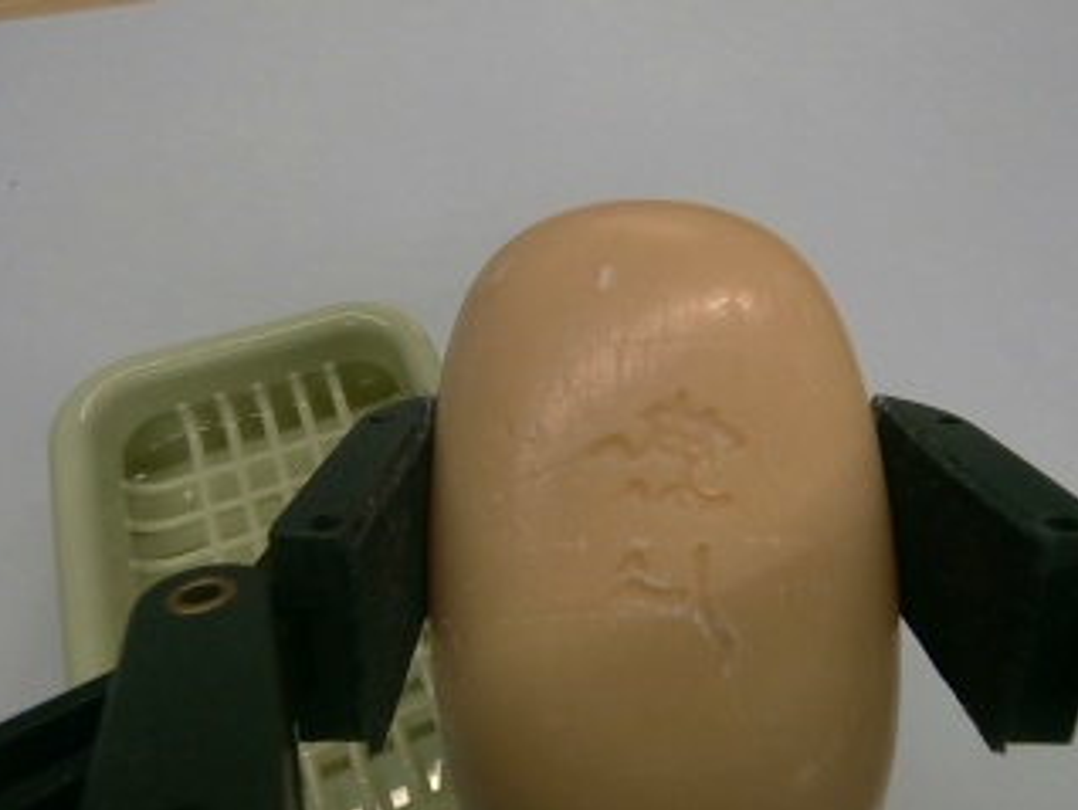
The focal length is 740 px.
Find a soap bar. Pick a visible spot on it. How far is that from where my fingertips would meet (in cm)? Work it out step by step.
Where the fingertips would meet: at (643, 449), depth ≈ 11.2 cm
Soap bar: at (662, 560), depth ≈ 7.4 cm
Forward = object depth - fingertip depth = 7.4 - 11.2 = -3.8 cm
Right of the fingertips ≈ -0.2 cm
Down from the fingertips ≈ 0.9 cm
Straight-line distance = √(forward² + right² + down²) = √((-3.8)² + (-0.2)² + 0.9²) = 3.9 cm
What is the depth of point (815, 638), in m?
0.075
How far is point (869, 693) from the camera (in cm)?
7.7
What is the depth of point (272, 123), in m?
0.256
